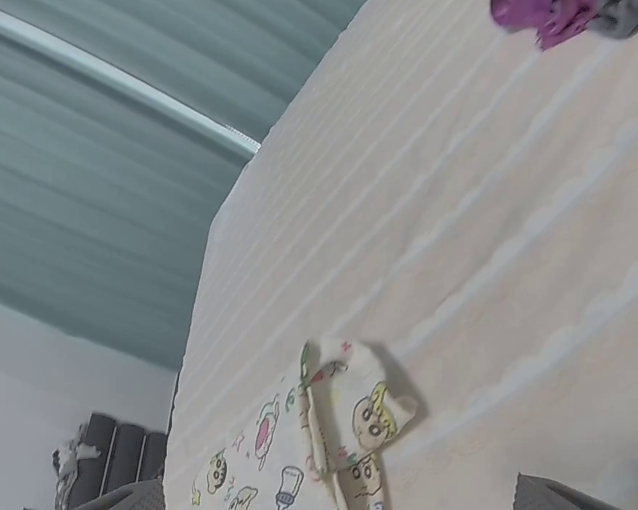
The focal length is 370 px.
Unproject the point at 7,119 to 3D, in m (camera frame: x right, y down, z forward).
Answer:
(-1.442, -0.668, 1.416)

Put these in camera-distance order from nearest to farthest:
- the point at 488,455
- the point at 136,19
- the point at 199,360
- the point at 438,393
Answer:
the point at 488,455, the point at 438,393, the point at 199,360, the point at 136,19

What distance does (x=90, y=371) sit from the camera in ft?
6.511

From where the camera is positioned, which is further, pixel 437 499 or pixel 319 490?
pixel 319 490

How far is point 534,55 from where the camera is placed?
1.003ft

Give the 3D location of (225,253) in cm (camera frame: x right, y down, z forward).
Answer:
(-25.7, -0.7, 102.3)

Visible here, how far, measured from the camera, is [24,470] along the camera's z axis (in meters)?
1.596

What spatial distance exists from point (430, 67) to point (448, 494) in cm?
49.9

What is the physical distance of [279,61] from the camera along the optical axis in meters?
1.516

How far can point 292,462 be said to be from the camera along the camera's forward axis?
0.262 m

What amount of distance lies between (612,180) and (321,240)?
0.361 meters

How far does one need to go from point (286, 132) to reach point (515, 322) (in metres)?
0.973

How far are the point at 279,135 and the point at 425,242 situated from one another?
0.932 meters

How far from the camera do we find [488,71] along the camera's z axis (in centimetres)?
35.8

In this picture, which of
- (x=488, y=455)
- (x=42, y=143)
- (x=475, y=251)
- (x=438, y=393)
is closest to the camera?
(x=488, y=455)

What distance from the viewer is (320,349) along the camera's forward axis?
0.973ft

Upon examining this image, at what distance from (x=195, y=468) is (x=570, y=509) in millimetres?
607

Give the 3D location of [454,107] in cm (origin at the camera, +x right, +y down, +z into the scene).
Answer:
(14.5, -16.2, 38.4)

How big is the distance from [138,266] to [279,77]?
1.248 m

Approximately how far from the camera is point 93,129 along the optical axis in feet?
5.069

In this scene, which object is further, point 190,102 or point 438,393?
point 190,102

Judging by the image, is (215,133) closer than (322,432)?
No

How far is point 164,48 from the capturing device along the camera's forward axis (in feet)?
4.638
